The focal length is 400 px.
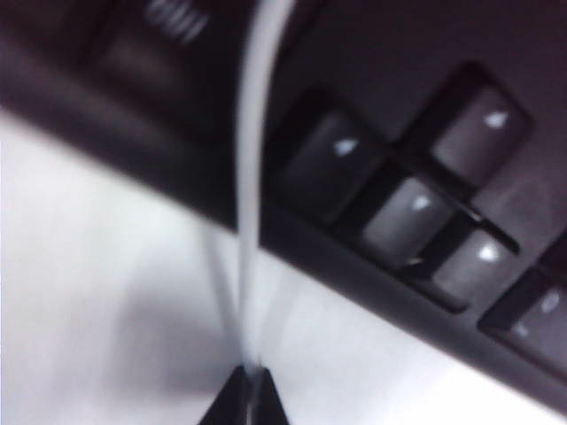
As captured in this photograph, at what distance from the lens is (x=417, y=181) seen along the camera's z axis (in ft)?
0.24

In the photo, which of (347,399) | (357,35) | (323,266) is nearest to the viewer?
(357,35)

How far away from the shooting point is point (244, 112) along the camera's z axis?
2.63 inches

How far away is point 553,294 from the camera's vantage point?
0.09 metres

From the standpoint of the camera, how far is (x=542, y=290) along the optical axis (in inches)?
3.57

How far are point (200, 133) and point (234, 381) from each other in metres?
0.05

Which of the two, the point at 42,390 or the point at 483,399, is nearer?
the point at 42,390

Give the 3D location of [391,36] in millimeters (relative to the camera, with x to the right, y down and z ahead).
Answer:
(16, -29, 66)

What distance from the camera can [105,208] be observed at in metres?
0.08

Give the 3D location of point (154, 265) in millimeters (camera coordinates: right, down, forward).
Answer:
(-30, 11, 89)

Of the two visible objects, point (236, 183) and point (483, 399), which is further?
point (483, 399)

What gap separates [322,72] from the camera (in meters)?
0.07

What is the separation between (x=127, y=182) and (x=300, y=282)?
4.5cm

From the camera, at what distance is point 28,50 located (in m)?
0.06

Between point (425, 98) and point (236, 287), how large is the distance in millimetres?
57

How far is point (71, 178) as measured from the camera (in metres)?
0.08

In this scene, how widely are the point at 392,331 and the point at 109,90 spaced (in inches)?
3.41

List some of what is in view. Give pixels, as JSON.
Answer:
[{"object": "thin white cable", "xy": [252, 177]}]
